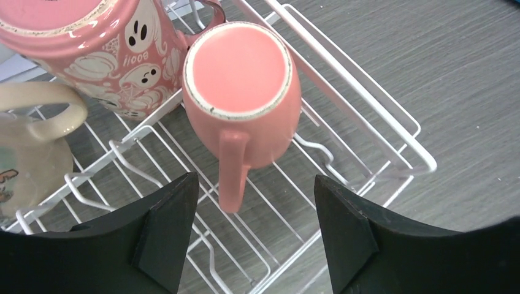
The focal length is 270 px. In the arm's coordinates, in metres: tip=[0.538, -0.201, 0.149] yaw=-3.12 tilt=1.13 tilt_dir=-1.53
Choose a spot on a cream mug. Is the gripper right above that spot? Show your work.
Cream mug: at (37, 162)
Where the gripper would land: (259, 197)
Gap right in the image ≈ -0.161 m
Gap up in the image ≈ 0.017 m
Image right, in the arm's axes = (cos(yaw), sin(yaw)) = (cos(-3.12), sin(-3.12)) = (-1.000, -0.022)
Image up, in the arm's axes = (-sin(yaw), cos(yaw)) = (0.022, -1.000)
Move = gap right × image right + gap up × image up = -0.161 × (-1.000, -0.022) + 0.017 × (0.022, -1.000) = (0.161, -0.013) m
New position = tip + move = (0.538, -0.201) + (0.161, -0.013) = (0.699, -0.214) m
Length of the move = √(0.161² + (-0.013)²) = 0.162 m
Lined up (within 0.02 m)? 0.162 ≥ 0.02, so no
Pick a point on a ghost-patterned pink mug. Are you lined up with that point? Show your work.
Ghost-patterned pink mug: at (109, 44)
Where the gripper would land: (259, 197)
Gap right in the image ≈ -0.077 m
Gap up in the image ≈ 0.068 m
Image right, in the arm's axes = (cos(yaw), sin(yaw)) = (cos(-3.12), sin(-3.12)) = (-1.000, -0.022)
Image up, in the arm's axes = (-sin(yaw), cos(yaw)) = (0.022, -1.000)
Move = gap right × image right + gap up × image up = -0.077 × (-1.000, -0.022) + 0.068 × (0.022, -1.000) = (0.078, -0.066) m
New position = tip + move = (0.538, -0.201) + (0.078, -0.066) = (0.616, -0.267) m
Length of the move = √(0.078² + (-0.066)²) = 0.102 m
Lined up (within 0.02 m)? 0.102 ≥ 0.02, so no
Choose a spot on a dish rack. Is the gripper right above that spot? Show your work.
Dish rack: at (251, 275)
Where the gripper would land: (259, 197)
Gap right in the image ≈ -0.008 m
Gap up in the image ≈ -0.075 m
Image right, in the arm's axes = (cos(yaw), sin(yaw)) = (cos(-3.12), sin(-3.12)) = (-1.000, -0.022)
Image up, in the arm's axes = (-sin(yaw), cos(yaw)) = (0.022, -1.000)
Move = gap right × image right + gap up × image up = -0.008 × (-1.000, -0.022) + (-0.075) × (0.022, -1.000) = (0.006, 0.075) m
New position = tip + move = (0.538, -0.201) + (0.006, 0.075) = (0.544, -0.126) m
Length of the move = √(0.006² + 0.075²) = 0.075 m
Lined up (within 0.02 m)? 0.075 ≥ 0.02, so no
